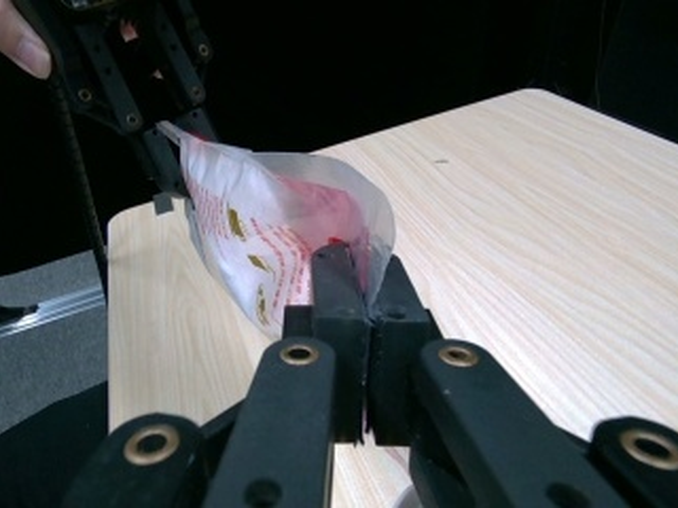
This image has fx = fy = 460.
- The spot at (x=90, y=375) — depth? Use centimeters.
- approximately 111.4 cm
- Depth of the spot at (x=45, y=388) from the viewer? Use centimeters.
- approximately 109.7 cm
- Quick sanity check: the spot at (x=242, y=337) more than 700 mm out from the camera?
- nope
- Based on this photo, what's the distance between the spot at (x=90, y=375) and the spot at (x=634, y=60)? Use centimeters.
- approximately 168.2 cm
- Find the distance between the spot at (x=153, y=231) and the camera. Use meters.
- approximately 0.489 m
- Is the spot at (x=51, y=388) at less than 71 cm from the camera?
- nope
